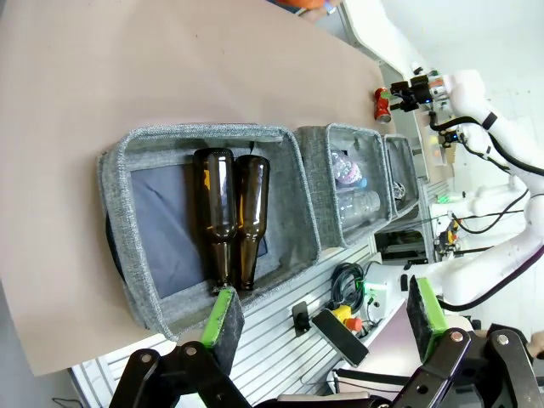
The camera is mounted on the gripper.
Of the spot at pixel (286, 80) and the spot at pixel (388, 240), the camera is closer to the spot at pixel (286, 80).
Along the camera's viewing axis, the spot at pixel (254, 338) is 65 centimetres out.
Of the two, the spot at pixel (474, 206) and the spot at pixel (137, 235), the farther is the spot at pixel (474, 206).
